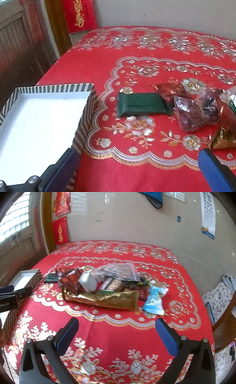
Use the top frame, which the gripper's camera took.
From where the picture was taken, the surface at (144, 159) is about 0.177 m away.
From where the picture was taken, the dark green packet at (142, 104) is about 0.235 m away.
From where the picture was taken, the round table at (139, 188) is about 0.149 m away.
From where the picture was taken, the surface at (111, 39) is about 0.492 m away.
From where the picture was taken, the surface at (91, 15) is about 0.588 m away.
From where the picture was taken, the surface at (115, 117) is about 0.235 m away.
